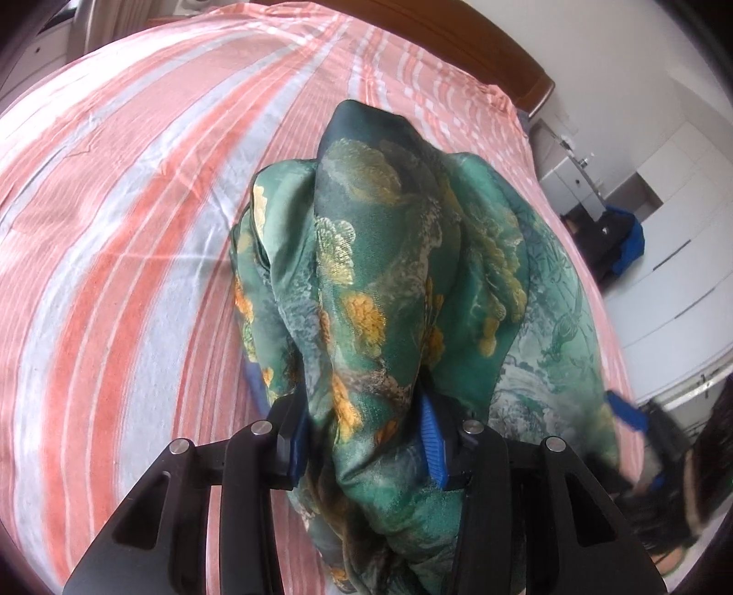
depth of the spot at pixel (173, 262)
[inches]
That's 5.6 inches.
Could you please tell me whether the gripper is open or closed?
Partly open, with fabric between its jaws
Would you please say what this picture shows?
A black gripper with blue pads holds bunched-up green floral fabric over a bed with a striped cover.
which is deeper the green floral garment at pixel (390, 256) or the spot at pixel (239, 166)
The spot at pixel (239, 166) lies farther out.
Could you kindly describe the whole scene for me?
In a bedroom, a gripper at the bottom of the view holds a shiny green piece of fabric with yellow and orange flowers above a bed covered in pink, orange and white stripes. Part of another dark gripper-like device with a blue pad is blurred at the right edge. A brown headboard, white furniture and a dark item with a blue part are visible in the background.
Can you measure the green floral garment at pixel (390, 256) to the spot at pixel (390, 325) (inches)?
roughly 0.8 inches
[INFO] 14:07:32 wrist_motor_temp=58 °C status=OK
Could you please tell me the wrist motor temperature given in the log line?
58 °C
